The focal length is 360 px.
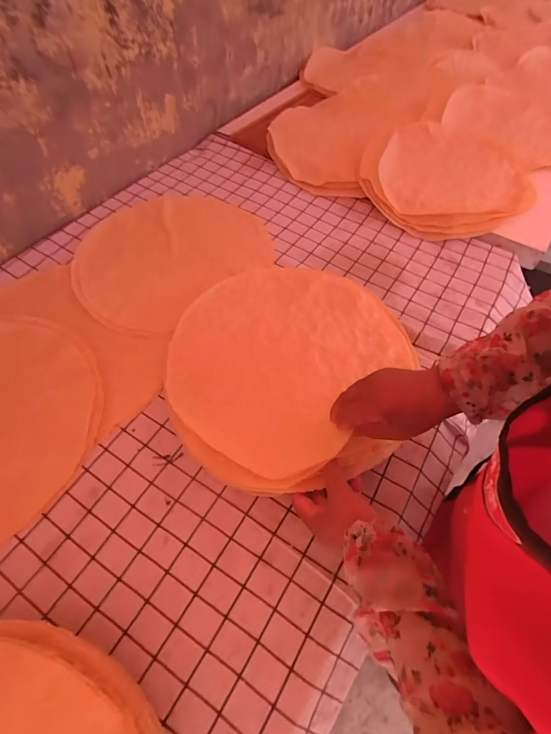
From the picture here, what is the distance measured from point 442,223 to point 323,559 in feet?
2.16

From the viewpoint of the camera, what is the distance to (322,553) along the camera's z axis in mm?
430

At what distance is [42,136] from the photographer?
0.68 meters

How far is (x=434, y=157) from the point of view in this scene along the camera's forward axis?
822 mm

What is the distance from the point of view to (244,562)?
427 millimetres

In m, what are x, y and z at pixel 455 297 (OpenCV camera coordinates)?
(0.322, -0.124, 0.646)

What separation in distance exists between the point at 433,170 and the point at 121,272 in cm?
70.4

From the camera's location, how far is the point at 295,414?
0.50 meters

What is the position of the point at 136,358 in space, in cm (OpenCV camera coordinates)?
(-22.2, -1.4, 58.0)

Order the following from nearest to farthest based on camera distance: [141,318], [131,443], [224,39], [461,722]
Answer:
[461,722], [131,443], [141,318], [224,39]

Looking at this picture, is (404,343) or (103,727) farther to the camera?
(404,343)

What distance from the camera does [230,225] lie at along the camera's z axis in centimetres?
76.9

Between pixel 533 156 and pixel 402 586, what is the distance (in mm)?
1008

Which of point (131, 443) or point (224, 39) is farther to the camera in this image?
point (224, 39)

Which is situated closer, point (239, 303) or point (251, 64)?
point (239, 303)

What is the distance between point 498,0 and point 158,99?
160.1 centimetres

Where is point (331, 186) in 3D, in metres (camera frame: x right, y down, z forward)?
(0.125, -0.405, 0.812)

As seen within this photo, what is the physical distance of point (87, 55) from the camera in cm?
68.3

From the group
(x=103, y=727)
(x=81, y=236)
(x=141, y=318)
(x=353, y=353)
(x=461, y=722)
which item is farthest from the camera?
(x=81, y=236)

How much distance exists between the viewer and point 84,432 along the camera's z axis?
1.667 feet

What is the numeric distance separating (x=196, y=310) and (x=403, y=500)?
0.41 metres

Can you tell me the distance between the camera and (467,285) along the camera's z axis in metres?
0.66

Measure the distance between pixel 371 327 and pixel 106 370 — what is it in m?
0.42
